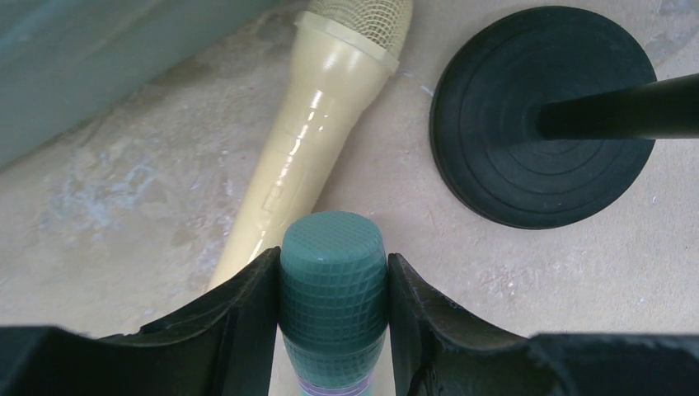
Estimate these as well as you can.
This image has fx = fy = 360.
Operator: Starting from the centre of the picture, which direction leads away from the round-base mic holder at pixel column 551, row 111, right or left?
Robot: left
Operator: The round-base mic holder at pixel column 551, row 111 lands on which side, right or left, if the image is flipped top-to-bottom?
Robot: right
